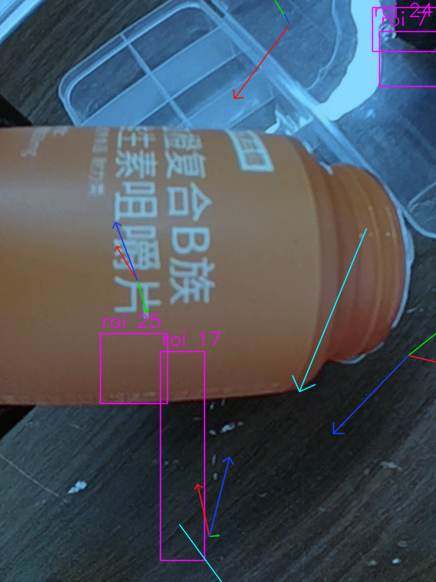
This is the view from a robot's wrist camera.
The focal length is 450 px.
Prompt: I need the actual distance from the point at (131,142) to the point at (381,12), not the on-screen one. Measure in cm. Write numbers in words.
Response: thirteen centimetres

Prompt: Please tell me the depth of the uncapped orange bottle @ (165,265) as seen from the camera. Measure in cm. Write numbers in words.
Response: six centimetres

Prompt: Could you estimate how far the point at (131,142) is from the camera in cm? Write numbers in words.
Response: seven centimetres

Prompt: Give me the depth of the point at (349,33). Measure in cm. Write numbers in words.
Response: fourteen centimetres

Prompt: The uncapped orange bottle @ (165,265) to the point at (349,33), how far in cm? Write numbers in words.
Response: fourteen centimetres

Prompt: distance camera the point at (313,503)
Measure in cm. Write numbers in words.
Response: thirteen centimetres

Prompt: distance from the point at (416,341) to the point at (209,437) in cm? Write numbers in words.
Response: seven centimetres

